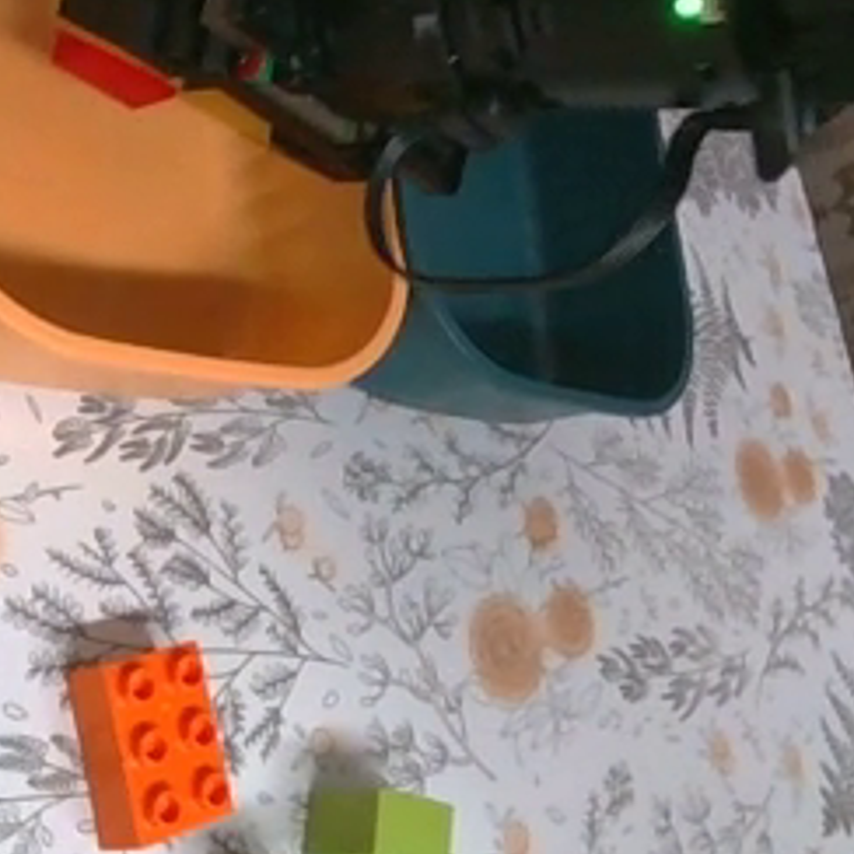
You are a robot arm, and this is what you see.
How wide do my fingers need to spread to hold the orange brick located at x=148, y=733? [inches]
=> 1.4 inches.
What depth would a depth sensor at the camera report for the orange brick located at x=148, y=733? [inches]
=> 13.9 inches.
